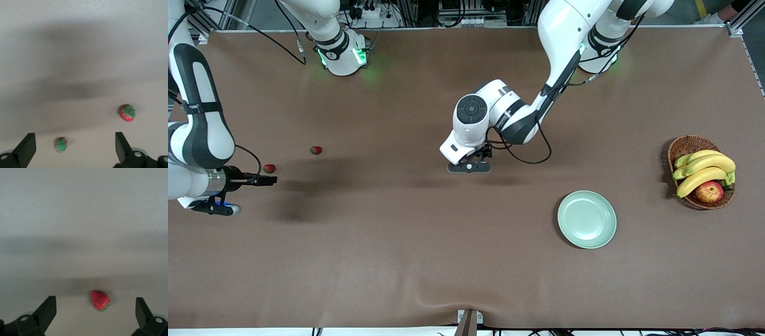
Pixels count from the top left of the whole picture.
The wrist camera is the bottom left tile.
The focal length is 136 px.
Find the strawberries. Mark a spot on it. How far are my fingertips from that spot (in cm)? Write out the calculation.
Where the fingertips would meet: pixel (96, 304), depth ~ 16.4 cm
Strawberries: pixel (100, 300), depth ~ 23.0 cm
Ahead = object depth - fingertip depth = 23.0 - 16.4 = 6.6 cm
Right of the fingertips ~ 0.3 cm
Down from the fingertips ~ 1.8 cm
Total distance = sqrt(ahead**2 + right**2 + down**2) = sqrt(6.6**2 + 0.3**2 + 1.8**2) = 6.8 cm
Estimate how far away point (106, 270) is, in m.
0.242
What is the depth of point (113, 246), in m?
0.234
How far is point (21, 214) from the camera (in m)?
0.215
